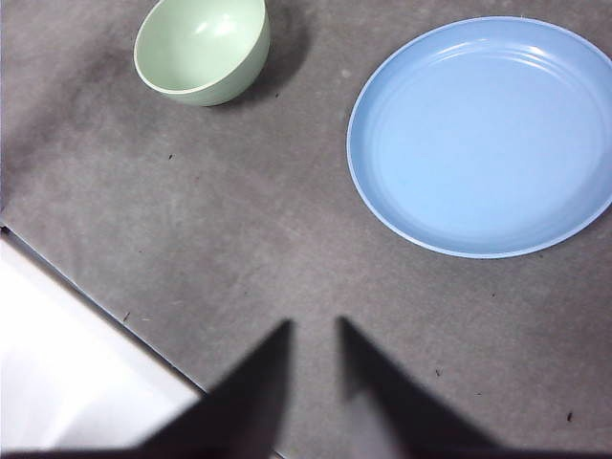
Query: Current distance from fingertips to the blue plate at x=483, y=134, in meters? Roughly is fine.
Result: about 0.28 m
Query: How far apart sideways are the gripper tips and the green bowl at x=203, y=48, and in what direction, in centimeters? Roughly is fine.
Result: left 11 cm
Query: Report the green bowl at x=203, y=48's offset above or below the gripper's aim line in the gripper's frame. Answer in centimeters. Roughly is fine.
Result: up 8 cm
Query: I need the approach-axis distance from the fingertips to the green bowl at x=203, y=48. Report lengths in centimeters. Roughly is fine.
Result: about 38 cm
